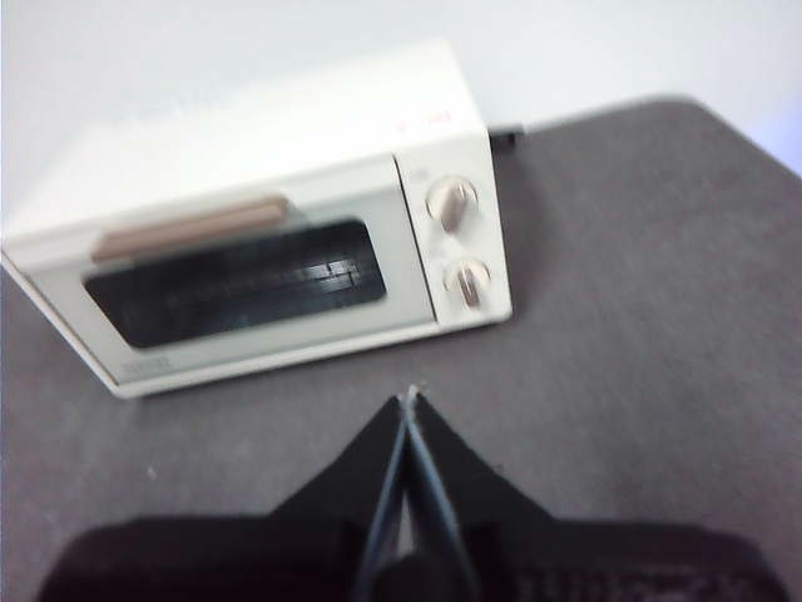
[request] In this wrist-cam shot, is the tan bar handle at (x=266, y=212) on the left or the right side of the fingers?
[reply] Looks like left.
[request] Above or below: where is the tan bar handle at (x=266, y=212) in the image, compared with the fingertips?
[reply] The tan bar handle at (x=266, y=212) appears above the fingertips in the image.
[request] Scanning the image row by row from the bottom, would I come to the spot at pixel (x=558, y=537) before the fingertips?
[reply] Yes.
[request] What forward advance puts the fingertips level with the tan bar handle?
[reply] About 25.8 cm.
